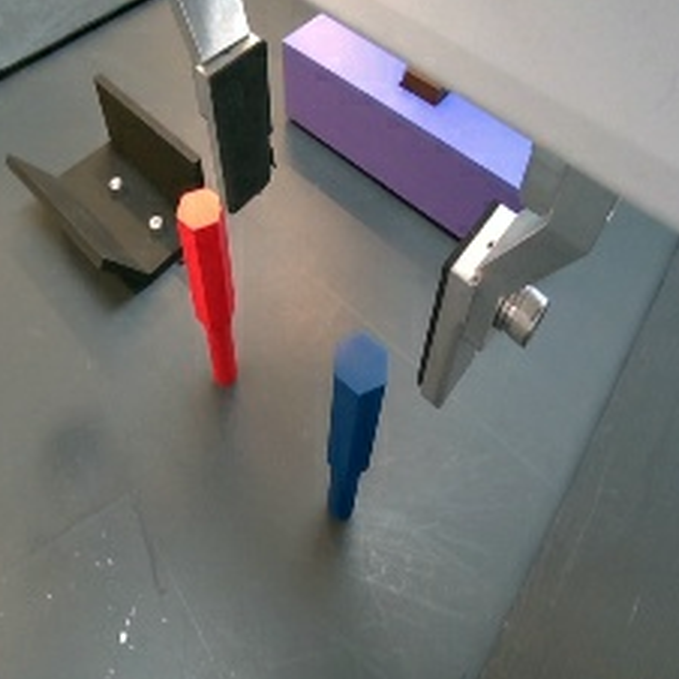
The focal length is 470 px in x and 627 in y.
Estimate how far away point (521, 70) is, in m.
0.064
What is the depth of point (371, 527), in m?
0.256
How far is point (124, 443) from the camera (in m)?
0.277
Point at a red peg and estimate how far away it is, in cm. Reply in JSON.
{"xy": [202, 226], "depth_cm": 21.4}
